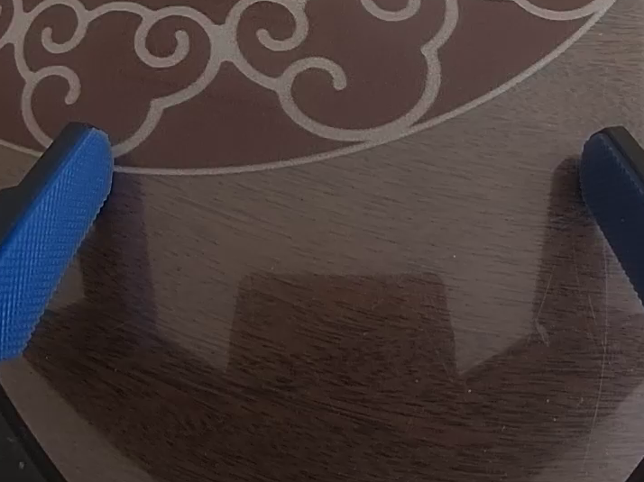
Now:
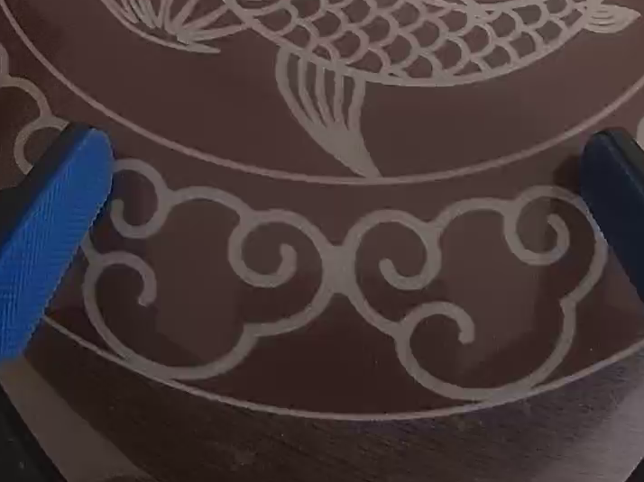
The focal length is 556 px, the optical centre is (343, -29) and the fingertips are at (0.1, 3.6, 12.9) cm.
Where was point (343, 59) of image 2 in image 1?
out of view
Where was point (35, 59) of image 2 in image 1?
out of view
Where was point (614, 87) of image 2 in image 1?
out of view
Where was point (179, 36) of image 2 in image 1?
out of view
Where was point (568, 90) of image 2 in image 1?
out of view
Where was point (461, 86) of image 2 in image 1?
out of view
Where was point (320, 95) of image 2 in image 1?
out of view
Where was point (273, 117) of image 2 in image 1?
out of view
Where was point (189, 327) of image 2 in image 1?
[107, 114]
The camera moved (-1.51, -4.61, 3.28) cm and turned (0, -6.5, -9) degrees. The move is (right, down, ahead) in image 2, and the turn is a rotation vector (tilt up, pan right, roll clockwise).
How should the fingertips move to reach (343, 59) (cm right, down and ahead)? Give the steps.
Same point in image 1: out of view, so can't triangulate
Depth ≈ 12.8 cm
Right of the camera = (x - centre x) × depth / focal length = (343 - 343) × 12.8 / 556 = 0.0 cm
Down from the camera = (y - centre y) × depth / focal length = (59 - (-29)) × 12.8 / 556 = 2.0 cm
Offset = (right, down, depth) - fingertips = (0.0, 2.0, 12.8) - (0.1, 3.6, 12.9) = (-0.1, -1.6, -0.1) cm
Would closing now pinch that exact spot? maybe
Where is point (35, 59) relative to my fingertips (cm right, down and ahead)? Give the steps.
Same point in image 1: out of view, so can't triangulate
Depth ≈ 12.6 cm
Right of the camera ≈ -7.9 cm
Down from the camera ≈ 2.2 cm
Offset = (right, down, depth) - fingertips = (-7.9, 2.2, 12.6) - (0.1, 3.6, 12.9) = (-8.0, -1.4, -0.3) cm
Would closing now pinch that exact spot? no
